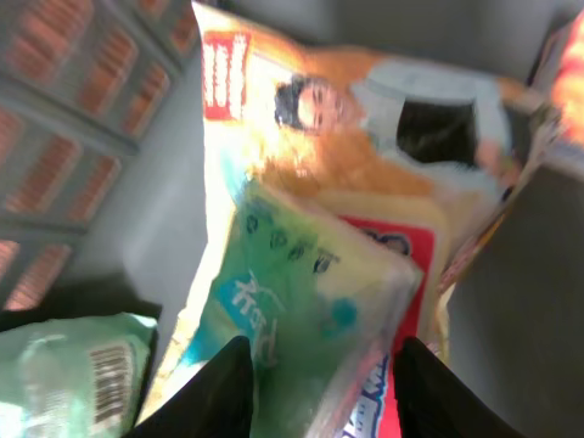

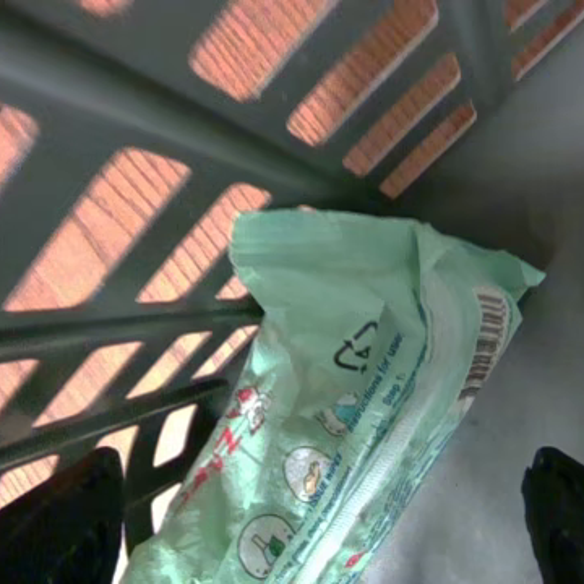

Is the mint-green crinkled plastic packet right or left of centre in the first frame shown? Left
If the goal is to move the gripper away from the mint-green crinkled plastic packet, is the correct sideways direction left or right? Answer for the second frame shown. Left
